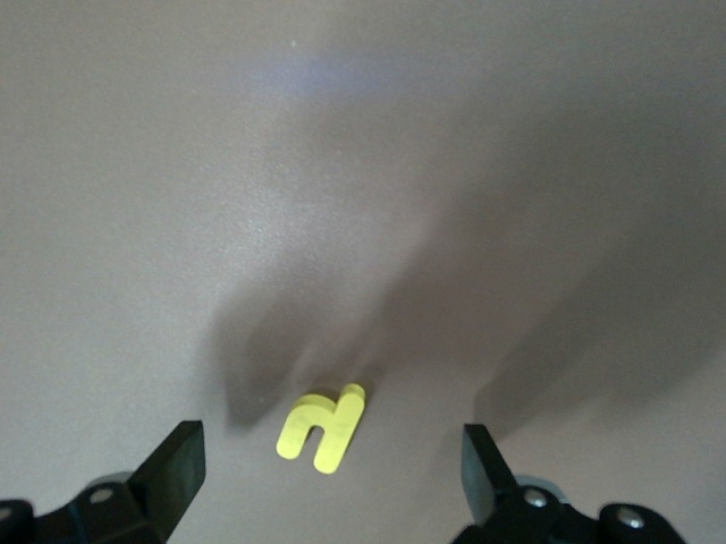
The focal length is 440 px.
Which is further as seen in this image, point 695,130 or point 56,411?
point 56,411

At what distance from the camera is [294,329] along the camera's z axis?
154 millimetres

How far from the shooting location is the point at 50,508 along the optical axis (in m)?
0.180

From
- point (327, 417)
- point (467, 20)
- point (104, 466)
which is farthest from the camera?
point (104, 466)

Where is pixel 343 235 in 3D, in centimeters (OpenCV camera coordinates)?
(-0.7, -1.3, 14.5)

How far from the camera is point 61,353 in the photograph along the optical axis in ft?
0.537

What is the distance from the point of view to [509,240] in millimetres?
141

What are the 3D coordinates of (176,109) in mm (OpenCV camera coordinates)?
(-61, -53, 140)

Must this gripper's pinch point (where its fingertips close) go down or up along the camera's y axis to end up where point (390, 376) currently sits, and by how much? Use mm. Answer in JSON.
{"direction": "up", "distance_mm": 23}

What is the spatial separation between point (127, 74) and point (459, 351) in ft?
0.465

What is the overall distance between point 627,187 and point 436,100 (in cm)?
6.5

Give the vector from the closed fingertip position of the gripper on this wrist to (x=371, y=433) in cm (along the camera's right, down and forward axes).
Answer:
(1.3, -0.1, -0.3)

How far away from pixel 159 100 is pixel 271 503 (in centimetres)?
15.2

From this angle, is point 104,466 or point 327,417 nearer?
point 327,417

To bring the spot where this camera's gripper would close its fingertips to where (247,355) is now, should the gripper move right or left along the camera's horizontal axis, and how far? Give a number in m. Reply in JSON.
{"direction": "left", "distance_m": 0.032}

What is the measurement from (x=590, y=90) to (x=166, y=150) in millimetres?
134

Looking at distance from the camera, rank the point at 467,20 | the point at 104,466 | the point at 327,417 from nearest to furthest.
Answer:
1. the point at 467,20
2. the point at 327,417
3. the point at 104,466

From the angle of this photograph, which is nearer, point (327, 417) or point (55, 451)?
point (327, 417)

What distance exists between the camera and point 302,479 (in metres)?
0.167

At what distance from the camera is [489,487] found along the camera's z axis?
11.5 cm

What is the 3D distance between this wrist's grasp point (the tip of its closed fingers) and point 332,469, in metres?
0.013

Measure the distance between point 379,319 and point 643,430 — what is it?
100 mm

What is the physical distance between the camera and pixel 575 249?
13.9 centimetres

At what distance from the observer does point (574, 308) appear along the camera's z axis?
14.4 cm

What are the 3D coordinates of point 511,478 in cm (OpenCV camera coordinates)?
(3.8, 5.4, 11.5)

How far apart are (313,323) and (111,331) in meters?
0.076

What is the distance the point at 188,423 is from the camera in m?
0.143
